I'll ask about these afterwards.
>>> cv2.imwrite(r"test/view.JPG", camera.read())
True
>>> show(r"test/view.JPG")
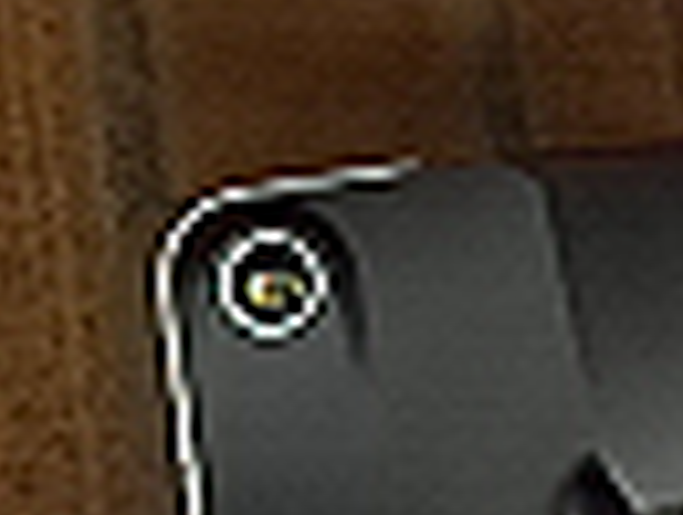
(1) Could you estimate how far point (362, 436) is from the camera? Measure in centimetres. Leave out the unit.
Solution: 51.8
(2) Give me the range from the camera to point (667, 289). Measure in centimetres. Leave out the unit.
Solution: 60.6
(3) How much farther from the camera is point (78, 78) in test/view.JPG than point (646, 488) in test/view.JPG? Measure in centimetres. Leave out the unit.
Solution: 22.4
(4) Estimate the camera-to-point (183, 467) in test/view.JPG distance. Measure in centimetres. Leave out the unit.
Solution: 50.3
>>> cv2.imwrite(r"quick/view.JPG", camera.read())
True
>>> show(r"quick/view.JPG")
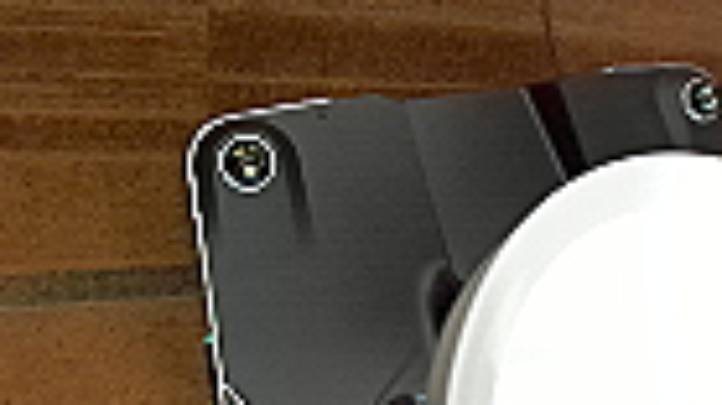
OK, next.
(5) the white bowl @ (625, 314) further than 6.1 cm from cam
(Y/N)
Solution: Y.
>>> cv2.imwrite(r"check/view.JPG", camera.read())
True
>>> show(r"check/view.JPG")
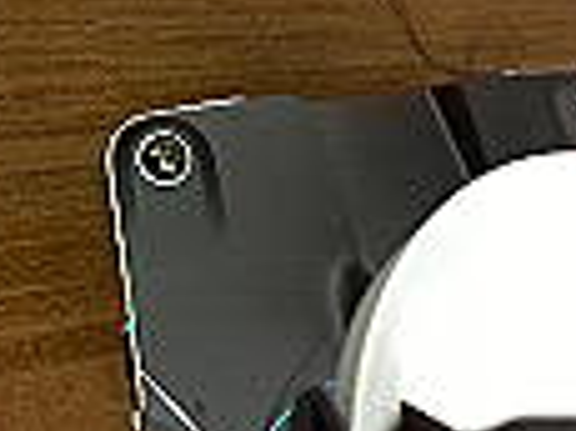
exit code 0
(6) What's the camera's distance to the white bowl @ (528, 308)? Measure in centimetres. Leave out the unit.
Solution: 14.3
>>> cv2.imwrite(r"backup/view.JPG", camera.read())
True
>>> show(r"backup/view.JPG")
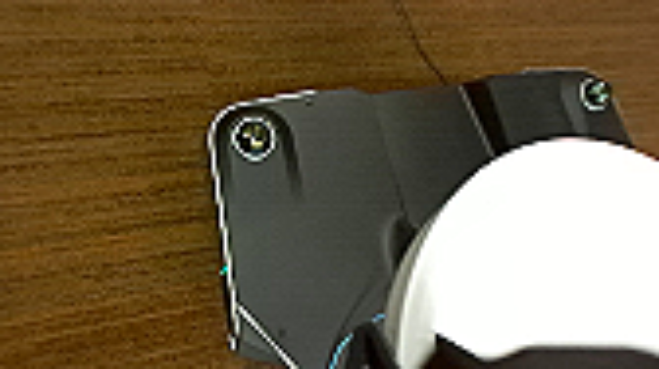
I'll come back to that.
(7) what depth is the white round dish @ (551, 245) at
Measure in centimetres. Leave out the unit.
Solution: 14.1
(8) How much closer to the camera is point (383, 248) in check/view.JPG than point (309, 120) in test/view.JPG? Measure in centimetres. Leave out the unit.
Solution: 32.2
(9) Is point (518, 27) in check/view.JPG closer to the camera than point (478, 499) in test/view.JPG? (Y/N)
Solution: N.
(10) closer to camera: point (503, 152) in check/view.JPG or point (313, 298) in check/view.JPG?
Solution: point (313, 298) in check/view.JPG
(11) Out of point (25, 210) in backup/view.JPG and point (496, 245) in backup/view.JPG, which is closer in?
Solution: point (496, 245) in backup/view.JPG
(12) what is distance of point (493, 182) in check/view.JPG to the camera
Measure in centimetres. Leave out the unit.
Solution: 13.6
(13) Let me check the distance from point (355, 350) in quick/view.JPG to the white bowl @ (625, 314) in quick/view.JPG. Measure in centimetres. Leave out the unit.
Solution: 31.0
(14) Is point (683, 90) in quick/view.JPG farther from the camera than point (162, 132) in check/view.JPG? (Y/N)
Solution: Y.
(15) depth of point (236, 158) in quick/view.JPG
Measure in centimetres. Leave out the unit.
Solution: 44.1
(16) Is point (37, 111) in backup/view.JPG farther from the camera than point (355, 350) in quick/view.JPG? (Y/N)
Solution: Y.
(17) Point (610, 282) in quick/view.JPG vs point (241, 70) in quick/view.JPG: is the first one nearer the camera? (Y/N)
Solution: Y.
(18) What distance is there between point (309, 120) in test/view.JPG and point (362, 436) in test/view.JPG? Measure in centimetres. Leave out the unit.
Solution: 38.0
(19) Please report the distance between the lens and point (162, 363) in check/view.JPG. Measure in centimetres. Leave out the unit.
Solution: 40.2
